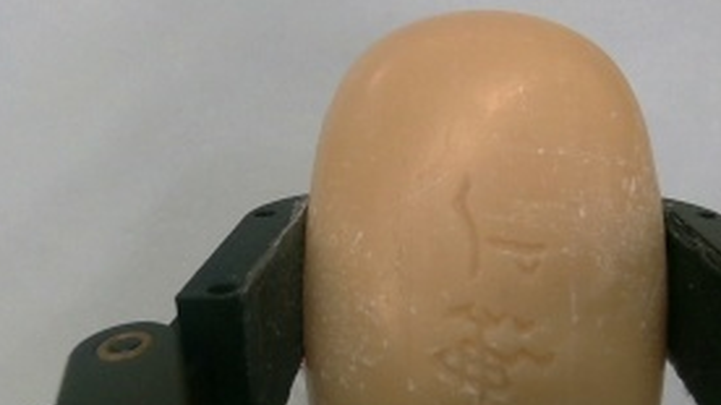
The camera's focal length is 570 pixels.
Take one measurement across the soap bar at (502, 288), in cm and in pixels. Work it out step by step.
Physical span ≈ 5.5 cm
Opposite edges: (306, 288), (664, 288)
Apparent span = 664 − 306 = 358 px
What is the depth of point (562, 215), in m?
0.078
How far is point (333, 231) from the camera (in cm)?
8.2
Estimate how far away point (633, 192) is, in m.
0.083
